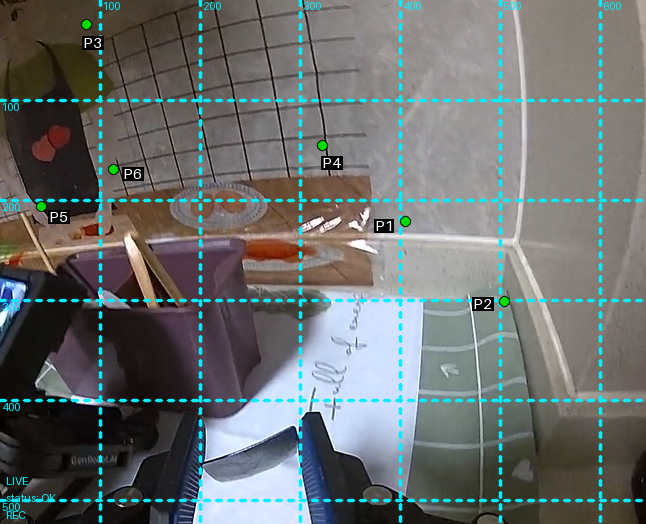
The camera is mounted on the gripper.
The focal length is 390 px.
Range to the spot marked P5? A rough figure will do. 45 cm
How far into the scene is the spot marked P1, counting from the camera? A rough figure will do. 37 cm
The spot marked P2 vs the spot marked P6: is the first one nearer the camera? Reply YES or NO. YES
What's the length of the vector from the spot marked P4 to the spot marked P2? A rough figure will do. 22 cm
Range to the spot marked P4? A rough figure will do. 36 cm
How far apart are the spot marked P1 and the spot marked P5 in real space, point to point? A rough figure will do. 49 cm
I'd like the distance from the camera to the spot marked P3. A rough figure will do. 31 cm
